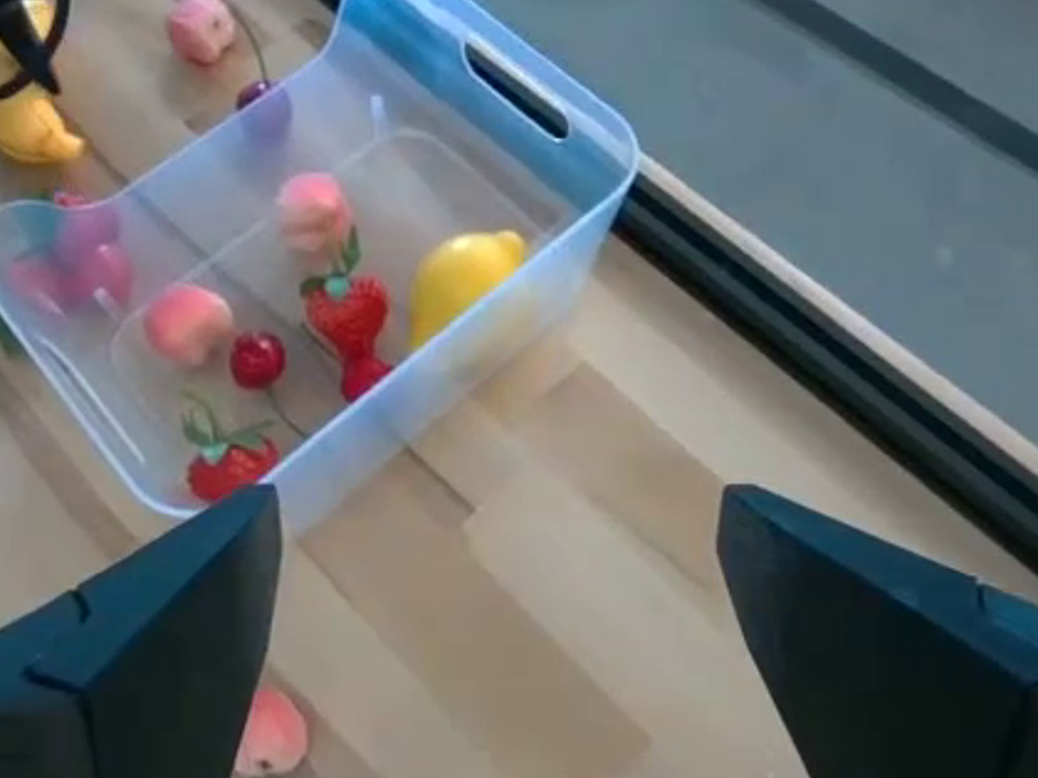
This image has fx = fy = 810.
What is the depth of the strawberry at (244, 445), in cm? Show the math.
Physical size ≈ 2.5 cm
Edge pixels: (199, 448), (273, 444)
Apparent size = √((273 - 199)² + (448 - 444)²) = 74 px
Depth = focal length · physical size / apparent size = 810 · 2.5 / 74 = 27.4 cm
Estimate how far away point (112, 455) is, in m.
0.234
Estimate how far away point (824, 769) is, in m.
0.085
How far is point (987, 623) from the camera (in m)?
0.068
